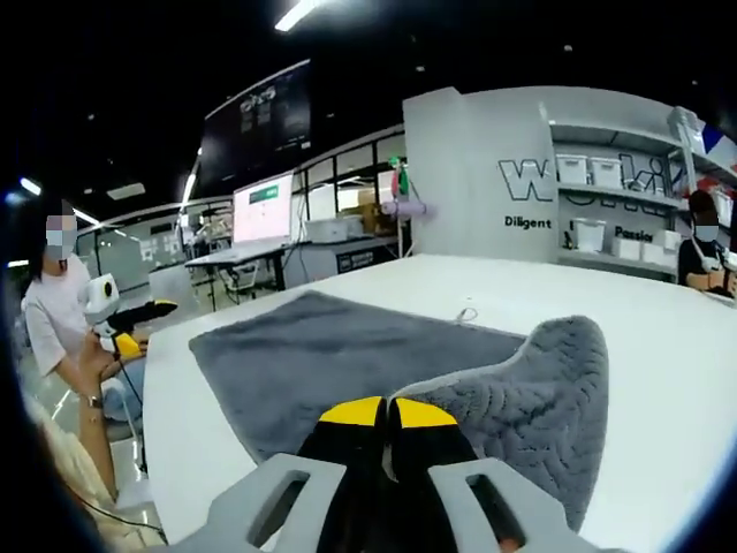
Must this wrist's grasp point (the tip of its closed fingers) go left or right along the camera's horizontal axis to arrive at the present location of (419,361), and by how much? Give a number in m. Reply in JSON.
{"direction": "right", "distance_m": 0.032}

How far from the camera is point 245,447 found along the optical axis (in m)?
0.156

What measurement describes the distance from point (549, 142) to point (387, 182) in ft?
9.265

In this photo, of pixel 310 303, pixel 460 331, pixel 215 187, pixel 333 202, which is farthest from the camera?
pixel 333 202

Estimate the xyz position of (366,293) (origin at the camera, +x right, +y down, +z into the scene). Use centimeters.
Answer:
(-4.0, 1.1, 60.2)

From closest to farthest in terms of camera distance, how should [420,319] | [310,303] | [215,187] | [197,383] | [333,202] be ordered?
[197,383]
[420,319]
[310,303]
[215,187]
[333,202]

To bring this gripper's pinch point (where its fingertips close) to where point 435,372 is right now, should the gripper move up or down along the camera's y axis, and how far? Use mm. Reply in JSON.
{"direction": "down", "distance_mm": 36}

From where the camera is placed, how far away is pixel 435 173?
2565 millimetres

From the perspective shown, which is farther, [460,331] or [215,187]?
[215,187]

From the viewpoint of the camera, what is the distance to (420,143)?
254.4 cm

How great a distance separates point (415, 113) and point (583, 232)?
2.340 m

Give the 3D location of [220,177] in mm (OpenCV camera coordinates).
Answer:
(-641, -436, 730)

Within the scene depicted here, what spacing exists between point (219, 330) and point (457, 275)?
649mm

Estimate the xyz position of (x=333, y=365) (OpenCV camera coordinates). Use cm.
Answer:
(-6.1, 9.4, 28.4)

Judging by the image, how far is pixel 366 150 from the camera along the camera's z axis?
3.917 m

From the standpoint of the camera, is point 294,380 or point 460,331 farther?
point 460,331

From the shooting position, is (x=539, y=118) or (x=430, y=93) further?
(x=430, y=93)

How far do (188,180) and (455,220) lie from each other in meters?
5.491

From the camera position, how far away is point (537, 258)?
7.310 feet

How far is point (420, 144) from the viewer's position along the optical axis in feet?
8.373

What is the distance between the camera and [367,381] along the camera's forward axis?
0.819ft

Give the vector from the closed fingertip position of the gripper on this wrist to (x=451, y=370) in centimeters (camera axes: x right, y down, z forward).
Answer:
(6.4, 3.4, 12.2)

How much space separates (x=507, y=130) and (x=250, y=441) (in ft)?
9.901

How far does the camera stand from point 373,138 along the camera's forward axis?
372.8cm

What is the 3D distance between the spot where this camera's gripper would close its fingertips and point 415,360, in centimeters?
16.0

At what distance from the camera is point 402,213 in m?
2.346

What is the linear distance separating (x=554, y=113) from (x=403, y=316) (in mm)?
2882
